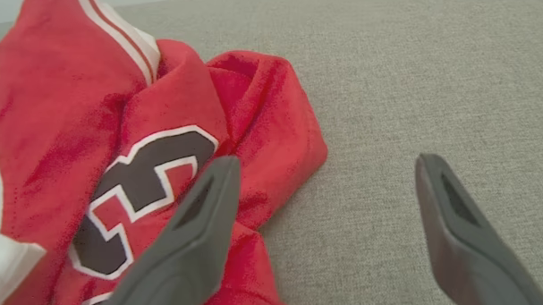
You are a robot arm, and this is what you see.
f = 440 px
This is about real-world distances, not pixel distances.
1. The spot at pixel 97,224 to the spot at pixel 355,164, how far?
~12.0 centimetres.
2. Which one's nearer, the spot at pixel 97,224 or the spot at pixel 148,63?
The spot at pixel 97,224.
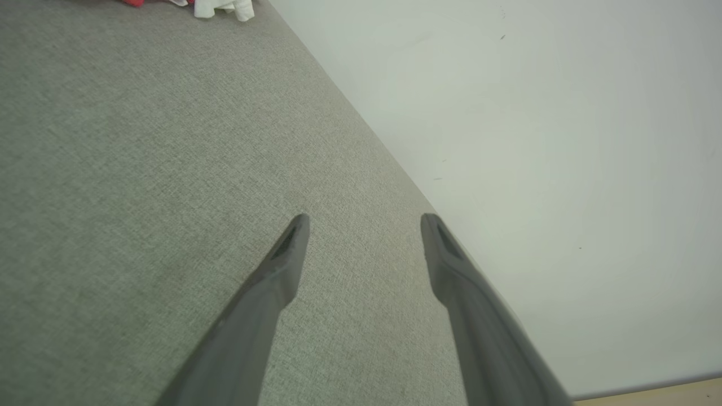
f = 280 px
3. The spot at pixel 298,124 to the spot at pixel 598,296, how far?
~98.3 centimetres.
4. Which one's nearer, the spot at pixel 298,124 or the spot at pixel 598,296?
The spot at pixel 298,124.
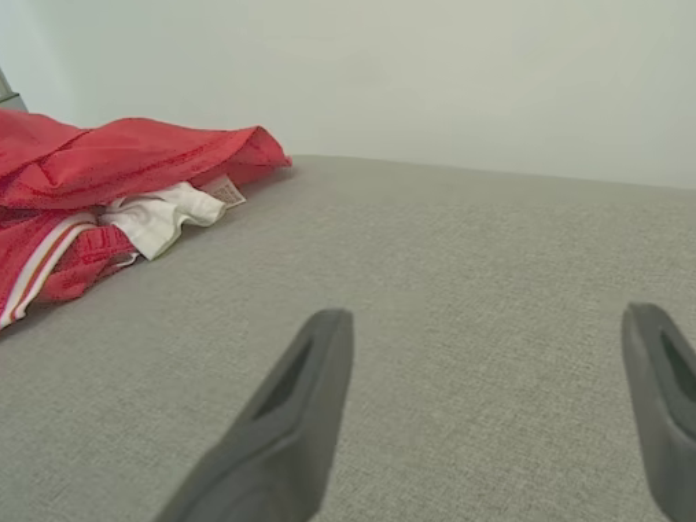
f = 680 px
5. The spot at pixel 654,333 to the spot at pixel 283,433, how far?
~5.5 centimetres.
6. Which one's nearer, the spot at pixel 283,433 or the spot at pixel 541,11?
The spot at pixel 283,433.
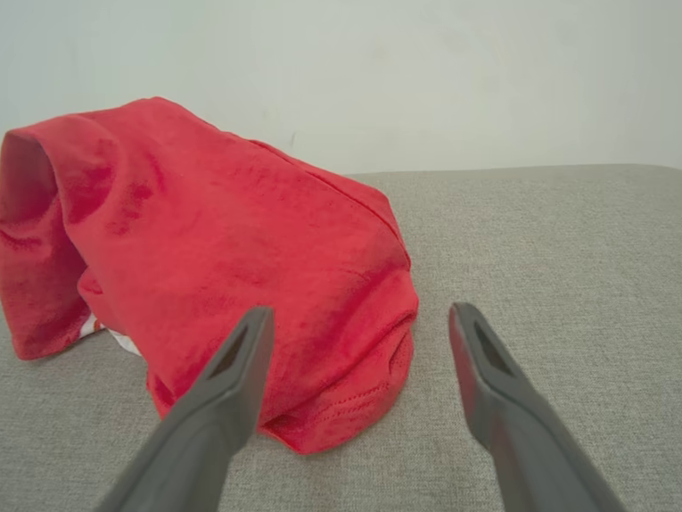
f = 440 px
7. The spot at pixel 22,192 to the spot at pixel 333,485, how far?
~20.4 centimetres.
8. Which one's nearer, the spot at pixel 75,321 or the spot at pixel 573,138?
The spot at pixel 75,321.
